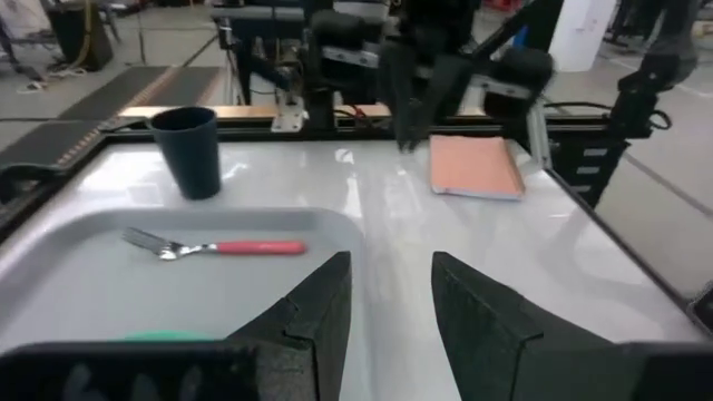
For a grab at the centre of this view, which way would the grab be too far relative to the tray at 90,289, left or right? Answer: right
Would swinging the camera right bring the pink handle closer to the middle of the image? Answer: no
